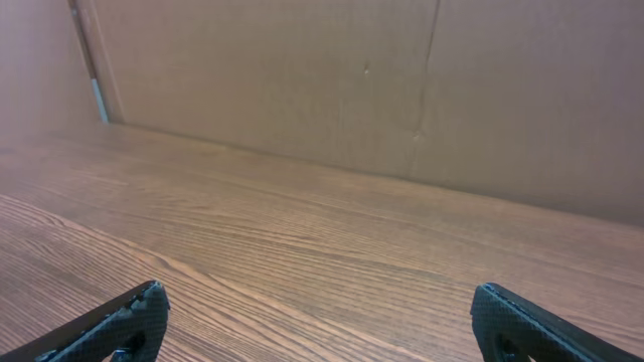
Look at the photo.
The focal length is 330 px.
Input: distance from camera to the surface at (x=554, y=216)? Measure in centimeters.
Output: Roughly 51.8 centimeters
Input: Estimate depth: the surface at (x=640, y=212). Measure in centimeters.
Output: Roughly 49.2 centimeters
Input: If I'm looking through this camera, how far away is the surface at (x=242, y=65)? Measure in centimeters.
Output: Roughly 67.4 centimeters
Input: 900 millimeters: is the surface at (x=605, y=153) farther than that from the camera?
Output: Nope
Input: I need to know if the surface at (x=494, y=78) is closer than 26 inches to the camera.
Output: Yep
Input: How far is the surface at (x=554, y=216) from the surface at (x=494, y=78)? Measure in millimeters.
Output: Roughly 241 millimeters
